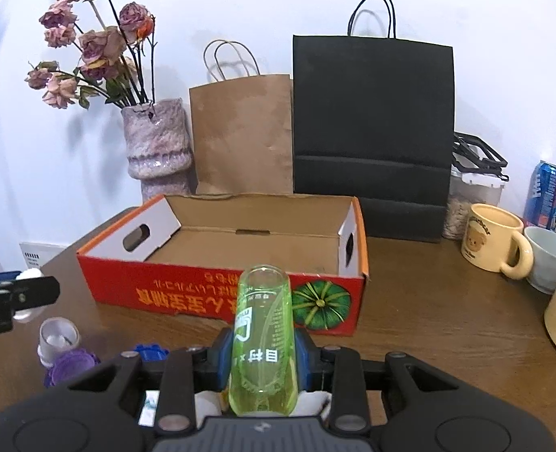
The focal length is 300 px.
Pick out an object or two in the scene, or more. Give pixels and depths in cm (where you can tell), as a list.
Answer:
- blue cap (149, 352): 22.9 cm
- yellow mug (492, 239): 35.2 cm
- purple cap (70, 364): 20.3 cm
- small clear cap (58, 336)
- green transparent bottle (262, 336)

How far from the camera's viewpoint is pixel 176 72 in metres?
0.557

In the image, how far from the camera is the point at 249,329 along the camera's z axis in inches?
4.83

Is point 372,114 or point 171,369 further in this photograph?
point 372,114

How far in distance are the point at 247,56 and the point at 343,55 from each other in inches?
8.31

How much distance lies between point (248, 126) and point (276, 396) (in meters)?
0.479

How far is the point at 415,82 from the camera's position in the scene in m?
0.378

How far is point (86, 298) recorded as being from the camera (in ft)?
1.099

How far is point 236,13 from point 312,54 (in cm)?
22.1

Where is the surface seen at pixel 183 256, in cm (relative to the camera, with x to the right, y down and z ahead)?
(-14.2, 4.4, 43.5)

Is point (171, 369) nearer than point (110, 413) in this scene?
No

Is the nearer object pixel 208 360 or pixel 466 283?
pixel 208 360

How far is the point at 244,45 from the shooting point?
0.510 meters

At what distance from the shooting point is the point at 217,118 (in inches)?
20.86

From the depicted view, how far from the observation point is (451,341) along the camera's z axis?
25.3cm

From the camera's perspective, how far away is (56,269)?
411mm

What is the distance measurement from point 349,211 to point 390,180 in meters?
0.084

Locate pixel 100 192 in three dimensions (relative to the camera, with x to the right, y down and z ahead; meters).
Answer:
(-0.489, -0.108, 0.730)
